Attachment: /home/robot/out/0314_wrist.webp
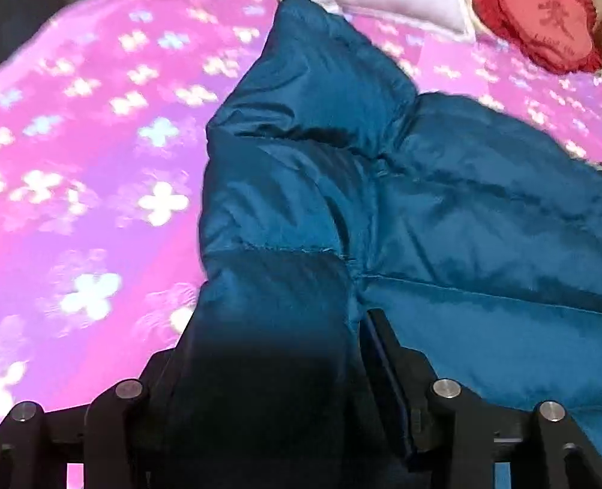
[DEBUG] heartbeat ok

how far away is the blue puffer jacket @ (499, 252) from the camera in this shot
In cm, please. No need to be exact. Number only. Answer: 15
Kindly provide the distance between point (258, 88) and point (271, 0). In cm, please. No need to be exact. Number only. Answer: 55
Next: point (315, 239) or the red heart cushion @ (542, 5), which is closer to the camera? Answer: point (315, 239)
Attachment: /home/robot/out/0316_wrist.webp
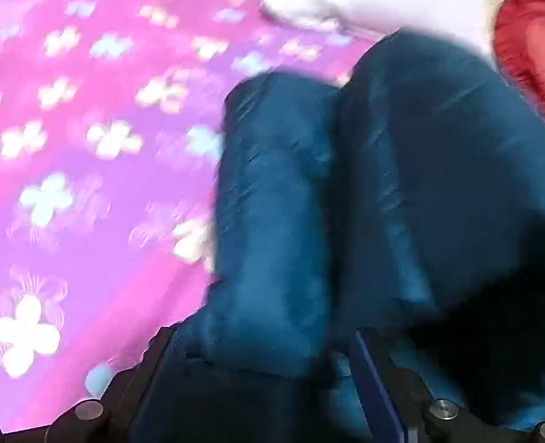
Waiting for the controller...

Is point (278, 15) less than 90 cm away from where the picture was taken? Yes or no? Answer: Yes
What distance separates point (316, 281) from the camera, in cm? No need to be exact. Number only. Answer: 17
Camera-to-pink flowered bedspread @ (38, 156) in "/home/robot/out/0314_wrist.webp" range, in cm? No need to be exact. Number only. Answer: 27
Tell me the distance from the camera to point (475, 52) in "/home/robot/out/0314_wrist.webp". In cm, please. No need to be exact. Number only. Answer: 56
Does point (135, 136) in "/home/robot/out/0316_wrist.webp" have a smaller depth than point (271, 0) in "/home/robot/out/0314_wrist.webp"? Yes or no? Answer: Yes
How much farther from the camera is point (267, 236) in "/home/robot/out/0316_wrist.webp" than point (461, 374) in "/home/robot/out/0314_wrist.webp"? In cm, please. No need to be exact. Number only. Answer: 4
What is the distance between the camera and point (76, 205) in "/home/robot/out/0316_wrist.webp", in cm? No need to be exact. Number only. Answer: 21
